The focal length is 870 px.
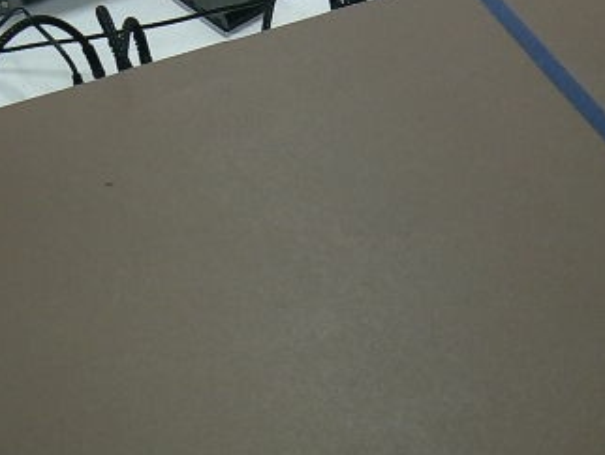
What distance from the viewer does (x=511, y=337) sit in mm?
328

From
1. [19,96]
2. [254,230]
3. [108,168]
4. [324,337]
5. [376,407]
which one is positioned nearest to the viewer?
[376,407]

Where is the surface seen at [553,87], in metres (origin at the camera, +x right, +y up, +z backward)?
(0.115, 0.064, -0.424)

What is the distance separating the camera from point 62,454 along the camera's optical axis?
300 millimetres

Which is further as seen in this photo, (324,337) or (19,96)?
(19,96)

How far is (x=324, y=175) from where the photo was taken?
0.392 m

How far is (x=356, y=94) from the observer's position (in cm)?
42.8

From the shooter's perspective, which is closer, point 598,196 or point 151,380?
point 151,380

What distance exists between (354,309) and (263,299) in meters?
0.036

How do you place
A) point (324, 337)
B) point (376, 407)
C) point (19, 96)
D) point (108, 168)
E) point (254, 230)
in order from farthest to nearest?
point (19, 96)
point (108, 168)
point (254, 230)
point (324, 337)
point (376, 407)

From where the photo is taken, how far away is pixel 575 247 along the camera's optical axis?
0.357 m

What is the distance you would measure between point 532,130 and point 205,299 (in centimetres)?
16.7

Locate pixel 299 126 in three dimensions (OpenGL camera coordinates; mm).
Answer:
(-2, 47, -415)

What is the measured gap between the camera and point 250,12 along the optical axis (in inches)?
25.68

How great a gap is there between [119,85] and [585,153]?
224 mm

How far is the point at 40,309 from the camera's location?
346 millimetres

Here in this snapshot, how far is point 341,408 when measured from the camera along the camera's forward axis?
309 mm

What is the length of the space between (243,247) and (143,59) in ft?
0.735

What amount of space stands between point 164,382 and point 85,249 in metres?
0.081

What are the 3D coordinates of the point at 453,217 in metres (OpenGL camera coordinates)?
(0.062, 0.004, -0.370)

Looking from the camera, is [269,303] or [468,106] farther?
[468,106]

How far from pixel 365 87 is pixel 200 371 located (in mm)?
176

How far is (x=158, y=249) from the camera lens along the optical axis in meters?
0.366
